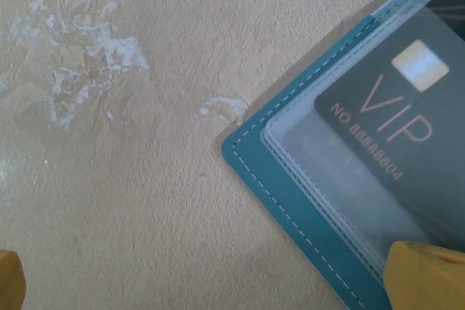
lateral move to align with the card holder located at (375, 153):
Right by 1.9 inches.
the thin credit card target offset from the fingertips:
Right by 2.3 inches; up by 1.3 inches; forward by 0.9 inches.
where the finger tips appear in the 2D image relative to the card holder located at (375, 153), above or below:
Below.
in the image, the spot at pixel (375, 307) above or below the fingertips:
Below.
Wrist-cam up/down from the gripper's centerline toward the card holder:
Up.
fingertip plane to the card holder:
0.7 inches.
